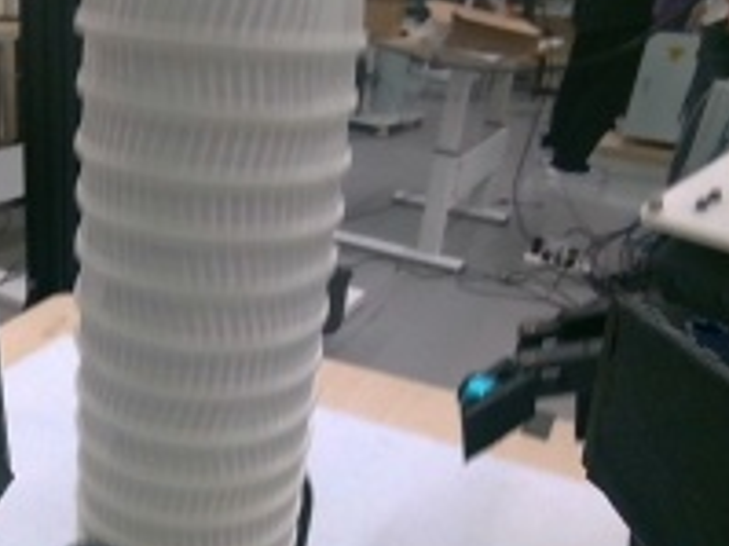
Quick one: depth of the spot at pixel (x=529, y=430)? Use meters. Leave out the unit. 0.62
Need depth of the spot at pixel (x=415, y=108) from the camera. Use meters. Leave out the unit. 5.07
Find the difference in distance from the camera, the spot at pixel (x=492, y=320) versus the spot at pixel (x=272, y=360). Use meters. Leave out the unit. 2.24
